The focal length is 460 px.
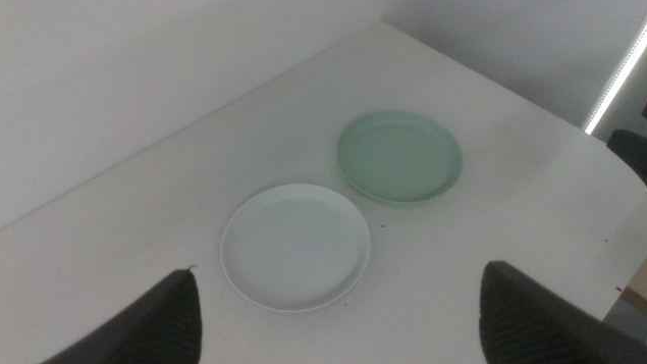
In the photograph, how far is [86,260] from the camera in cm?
59.5

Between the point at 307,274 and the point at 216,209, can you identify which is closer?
the point at 307,274

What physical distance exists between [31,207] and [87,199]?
70 millimetres

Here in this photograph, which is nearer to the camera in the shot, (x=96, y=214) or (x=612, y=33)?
(x=96, y=214)

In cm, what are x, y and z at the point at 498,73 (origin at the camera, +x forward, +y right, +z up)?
(95.2, 36.0, 22.2)

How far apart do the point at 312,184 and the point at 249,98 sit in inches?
9.02

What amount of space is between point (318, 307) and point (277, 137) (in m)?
0.312

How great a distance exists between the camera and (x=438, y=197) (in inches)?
25.86

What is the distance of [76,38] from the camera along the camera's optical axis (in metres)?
0.551

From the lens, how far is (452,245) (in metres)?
0.609

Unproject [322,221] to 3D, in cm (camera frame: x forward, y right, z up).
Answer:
(63.9, -0.1, -5.5)

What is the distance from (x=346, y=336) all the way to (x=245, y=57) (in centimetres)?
47.4

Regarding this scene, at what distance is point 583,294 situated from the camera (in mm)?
563

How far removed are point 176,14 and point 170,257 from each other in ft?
1.069

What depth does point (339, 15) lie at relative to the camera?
0.869 meters

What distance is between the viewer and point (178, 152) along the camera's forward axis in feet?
2.388

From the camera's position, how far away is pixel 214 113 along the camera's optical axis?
0.785 m

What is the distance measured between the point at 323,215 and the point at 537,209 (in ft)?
0.976

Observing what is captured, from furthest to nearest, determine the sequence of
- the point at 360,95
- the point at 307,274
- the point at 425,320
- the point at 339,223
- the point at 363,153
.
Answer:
the point at 360,95 → the point at 363,153 → the point at 339,223 → the point at 307,274 → the point at 425,320

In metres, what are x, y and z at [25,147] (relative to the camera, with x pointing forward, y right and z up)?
(0.581, -0.372, 0.043)

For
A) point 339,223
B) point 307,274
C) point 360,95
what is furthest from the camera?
point 360,95

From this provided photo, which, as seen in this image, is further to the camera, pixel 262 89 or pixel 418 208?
pixel 262 89

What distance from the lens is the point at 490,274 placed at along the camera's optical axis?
0.111 m
